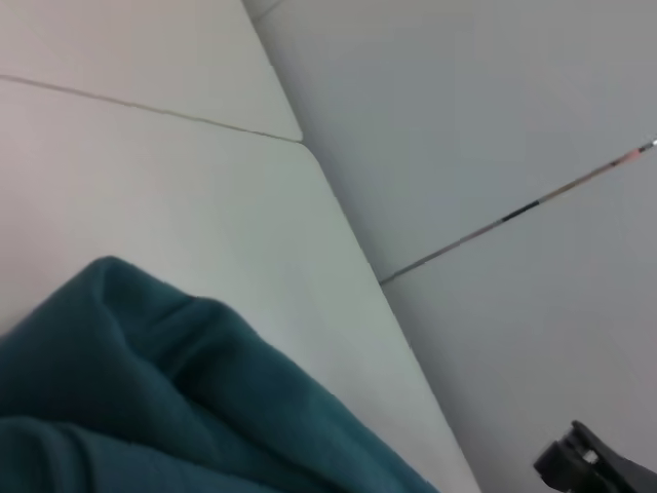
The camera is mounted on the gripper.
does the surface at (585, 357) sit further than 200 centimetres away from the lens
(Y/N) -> N
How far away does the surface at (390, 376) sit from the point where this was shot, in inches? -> 26.4 inches.
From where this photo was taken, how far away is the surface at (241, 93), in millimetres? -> The surface at (241, 93) sits about 693 millimetres away.
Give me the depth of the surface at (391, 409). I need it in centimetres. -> It's about 63.5 centimetres away.
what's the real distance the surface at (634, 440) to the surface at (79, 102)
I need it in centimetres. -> Somewhere around 64.4 centimetres.
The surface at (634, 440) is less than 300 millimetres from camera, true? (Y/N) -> N
